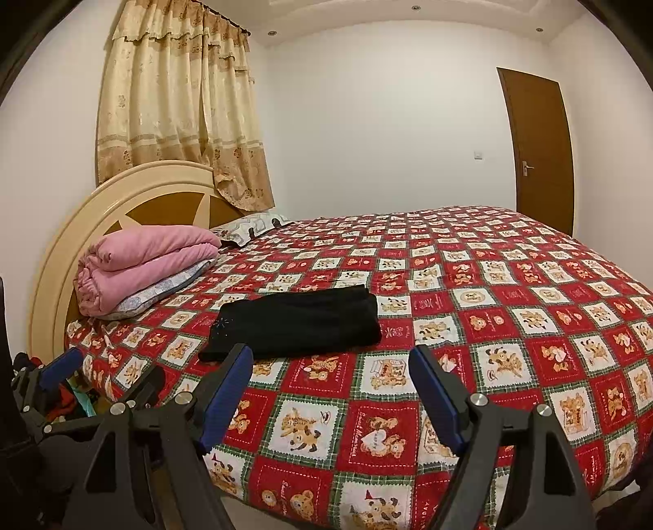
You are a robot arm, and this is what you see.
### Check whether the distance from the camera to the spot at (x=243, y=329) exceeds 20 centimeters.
yes

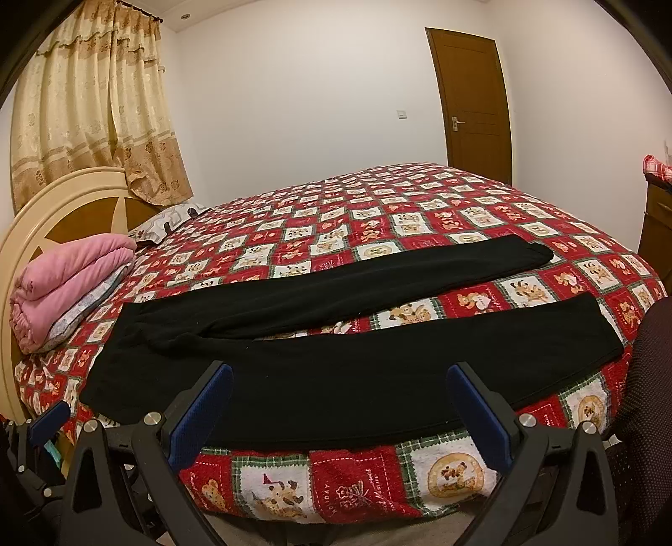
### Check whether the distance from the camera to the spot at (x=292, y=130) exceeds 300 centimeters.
no

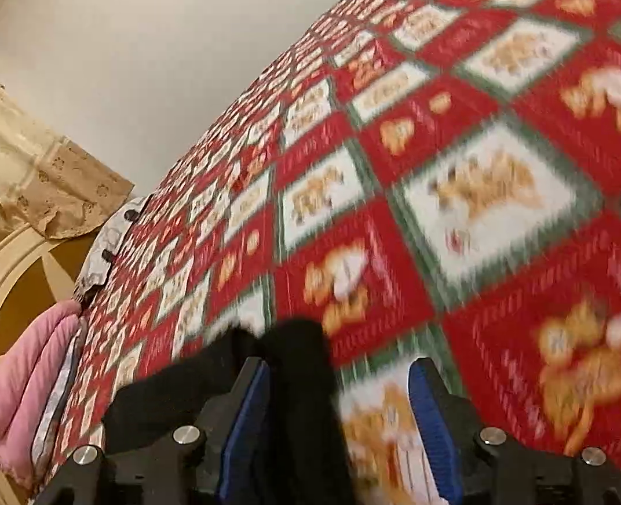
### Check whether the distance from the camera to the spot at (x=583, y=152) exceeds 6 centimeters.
yes

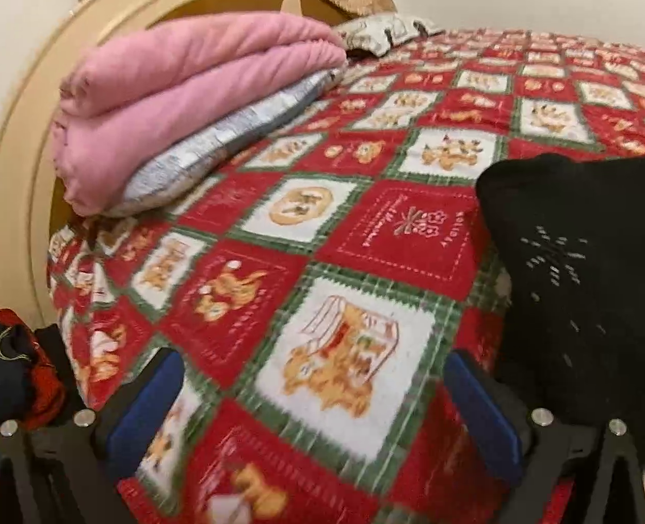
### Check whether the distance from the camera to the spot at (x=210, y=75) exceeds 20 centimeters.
yes

